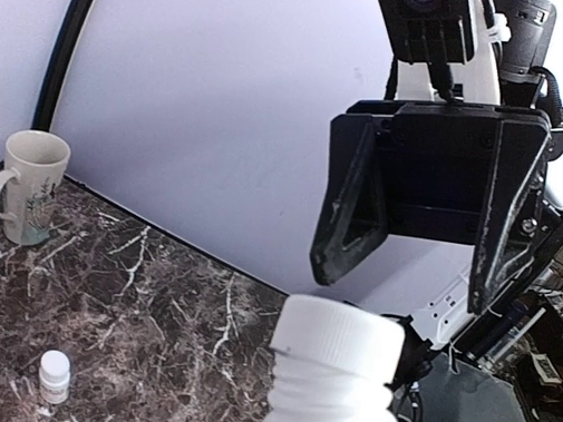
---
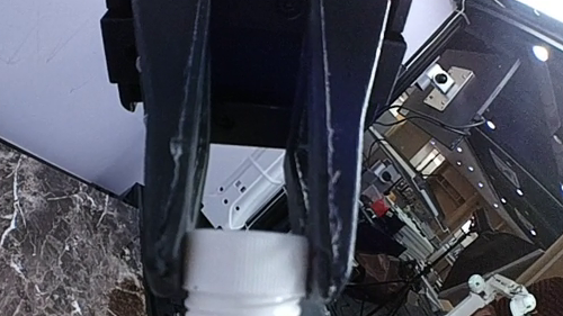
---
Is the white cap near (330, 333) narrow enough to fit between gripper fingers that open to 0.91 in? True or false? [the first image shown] true
